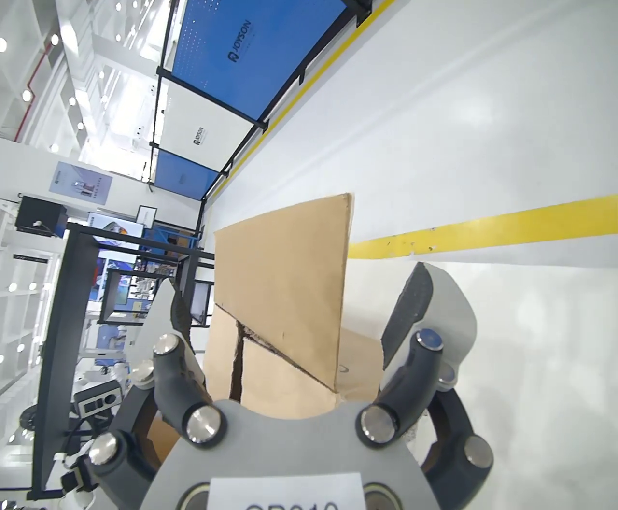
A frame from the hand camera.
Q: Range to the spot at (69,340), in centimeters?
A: Roughly 66.4 cm.
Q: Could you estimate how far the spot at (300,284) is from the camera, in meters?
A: About 0.164 m from the camera.
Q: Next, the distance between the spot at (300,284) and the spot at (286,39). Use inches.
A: Best guess: 92.6 in.
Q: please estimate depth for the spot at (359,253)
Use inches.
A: I'd estimate 44.9 in.
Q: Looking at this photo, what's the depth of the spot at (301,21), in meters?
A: Its depth is about 1.605 m.
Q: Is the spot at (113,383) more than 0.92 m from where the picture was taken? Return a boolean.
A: False
